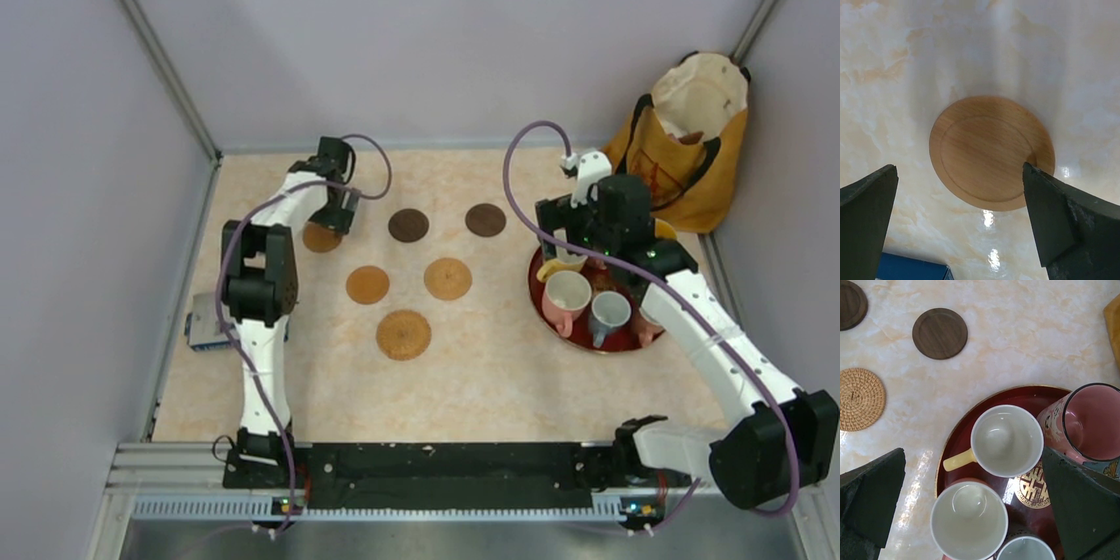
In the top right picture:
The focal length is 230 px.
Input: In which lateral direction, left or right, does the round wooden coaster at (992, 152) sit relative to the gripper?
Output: That's right.
